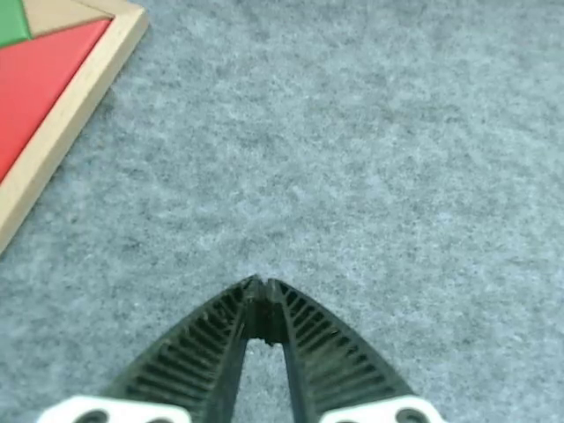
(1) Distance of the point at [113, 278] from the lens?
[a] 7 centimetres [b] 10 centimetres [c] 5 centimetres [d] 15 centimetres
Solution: [d]
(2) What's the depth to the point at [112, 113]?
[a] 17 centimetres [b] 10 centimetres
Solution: [a]
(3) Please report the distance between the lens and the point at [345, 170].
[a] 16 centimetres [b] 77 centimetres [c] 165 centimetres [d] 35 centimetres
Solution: [a]
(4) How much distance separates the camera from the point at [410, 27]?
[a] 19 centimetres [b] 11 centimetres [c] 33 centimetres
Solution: [a]
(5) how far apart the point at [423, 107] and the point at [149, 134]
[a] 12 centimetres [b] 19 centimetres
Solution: [a]
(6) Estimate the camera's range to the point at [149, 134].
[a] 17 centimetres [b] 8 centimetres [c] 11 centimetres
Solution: [a]
